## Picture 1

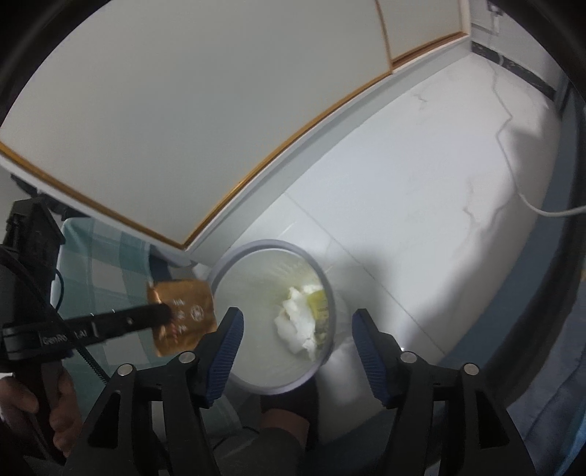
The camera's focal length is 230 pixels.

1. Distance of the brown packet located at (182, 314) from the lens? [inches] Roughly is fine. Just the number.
7
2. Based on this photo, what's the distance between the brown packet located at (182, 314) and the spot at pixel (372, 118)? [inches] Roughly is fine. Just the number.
28
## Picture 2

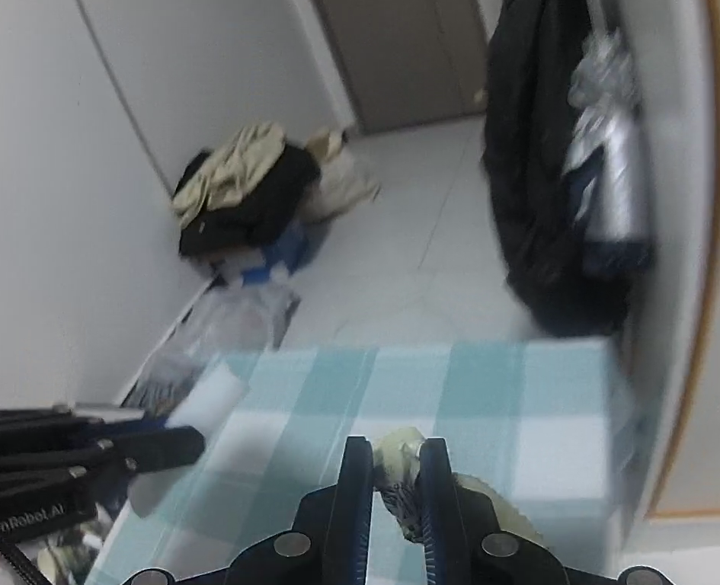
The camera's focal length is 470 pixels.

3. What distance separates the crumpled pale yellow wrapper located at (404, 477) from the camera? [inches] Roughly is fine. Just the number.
5
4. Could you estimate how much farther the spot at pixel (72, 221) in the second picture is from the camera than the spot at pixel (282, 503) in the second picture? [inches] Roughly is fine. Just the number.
31
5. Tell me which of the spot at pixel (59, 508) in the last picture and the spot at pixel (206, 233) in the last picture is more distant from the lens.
spot at pixel (206, 233) in the last picture
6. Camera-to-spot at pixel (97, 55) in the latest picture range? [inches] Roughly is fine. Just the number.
47
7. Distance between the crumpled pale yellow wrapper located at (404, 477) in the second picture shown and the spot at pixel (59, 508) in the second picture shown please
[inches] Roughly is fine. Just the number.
4
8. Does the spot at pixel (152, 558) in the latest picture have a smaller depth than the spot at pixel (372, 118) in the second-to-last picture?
yes
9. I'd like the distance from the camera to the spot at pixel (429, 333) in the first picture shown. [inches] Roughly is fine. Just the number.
15
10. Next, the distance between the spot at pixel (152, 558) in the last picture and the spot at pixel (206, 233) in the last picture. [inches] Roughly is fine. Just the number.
43
